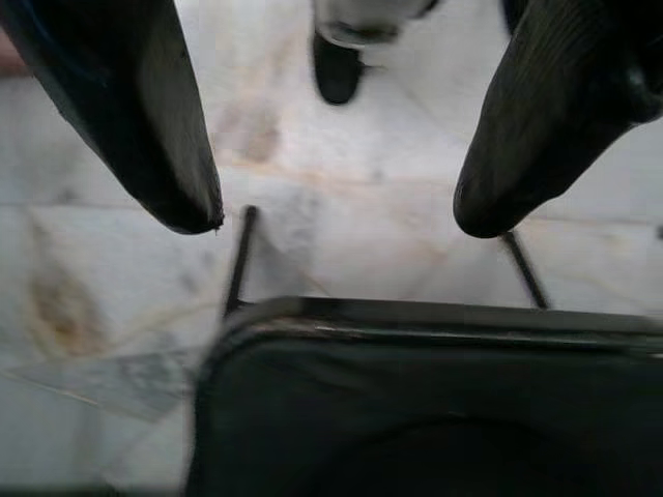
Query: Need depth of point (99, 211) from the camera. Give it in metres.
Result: About 0.617 m.
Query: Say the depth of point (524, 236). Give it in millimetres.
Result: About 623 mm.
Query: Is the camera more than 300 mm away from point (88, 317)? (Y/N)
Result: Y.
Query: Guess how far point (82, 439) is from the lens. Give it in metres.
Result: About 0.809 m.
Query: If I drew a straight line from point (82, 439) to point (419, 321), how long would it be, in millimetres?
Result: About 854 mm.
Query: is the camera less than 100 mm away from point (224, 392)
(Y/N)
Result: N.
